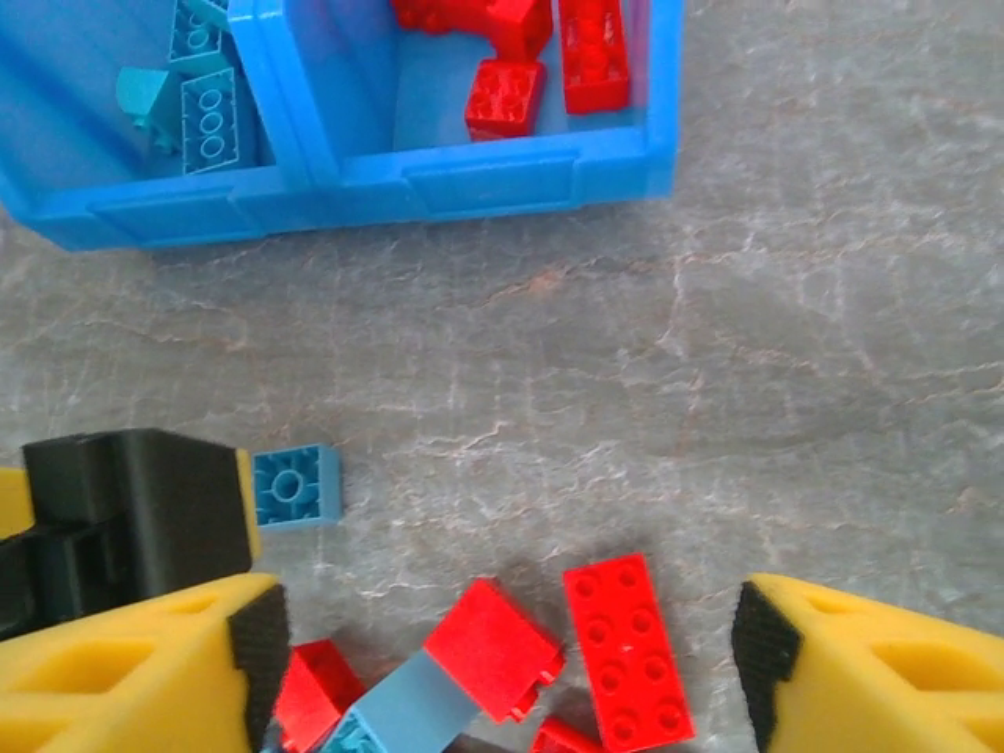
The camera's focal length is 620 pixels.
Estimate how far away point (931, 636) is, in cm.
7.0
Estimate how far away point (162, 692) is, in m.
0.062
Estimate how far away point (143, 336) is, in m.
0.321
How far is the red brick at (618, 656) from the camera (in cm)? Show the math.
True span ~ 3.2 cm
Endpoints: (585, 665), (671, 644)
Span in pixels = sqrt((671 - 585)**2 + (665 - 644)**2) = 89 px
Depth = focal length * true span / span in pixels = 620 * 3.2 / 89 = 22.3 cm
